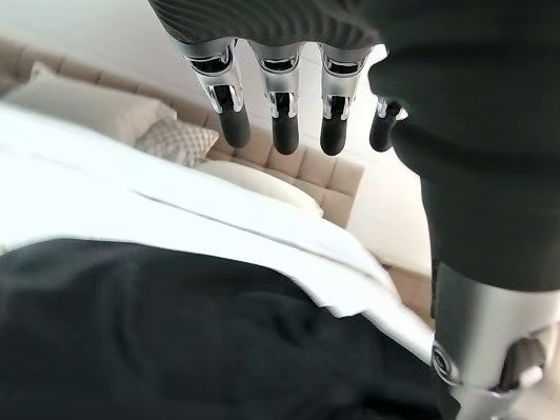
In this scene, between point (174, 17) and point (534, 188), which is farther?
point (174, 17)

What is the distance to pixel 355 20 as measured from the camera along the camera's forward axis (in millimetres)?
63

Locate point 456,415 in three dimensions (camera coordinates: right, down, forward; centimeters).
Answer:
(4.5, 5.2, 8.0)

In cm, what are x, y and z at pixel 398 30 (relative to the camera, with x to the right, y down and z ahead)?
(2.0, -3.0, 5.4)

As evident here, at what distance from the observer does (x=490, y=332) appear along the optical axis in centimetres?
6.8

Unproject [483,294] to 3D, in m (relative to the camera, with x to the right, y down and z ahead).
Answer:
(0.043, 0.018, 0.067)

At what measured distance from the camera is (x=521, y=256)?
5.7 centimetres

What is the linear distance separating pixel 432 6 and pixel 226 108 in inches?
4.80

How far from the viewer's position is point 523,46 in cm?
4.2

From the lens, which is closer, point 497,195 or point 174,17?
point 497,195

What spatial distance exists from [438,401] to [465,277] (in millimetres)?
41

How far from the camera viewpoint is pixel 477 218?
0.192 ft

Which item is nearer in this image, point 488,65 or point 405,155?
point 488,65

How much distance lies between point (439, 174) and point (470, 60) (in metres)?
0.020

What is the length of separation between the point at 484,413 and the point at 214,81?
0.484ft

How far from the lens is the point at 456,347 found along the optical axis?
75 mm

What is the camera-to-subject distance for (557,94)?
0.137 ft

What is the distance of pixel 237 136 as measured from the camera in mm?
167

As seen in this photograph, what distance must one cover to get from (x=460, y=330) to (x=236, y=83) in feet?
0.428

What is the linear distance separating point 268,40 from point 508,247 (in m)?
0.076

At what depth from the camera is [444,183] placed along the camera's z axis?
6.0cm
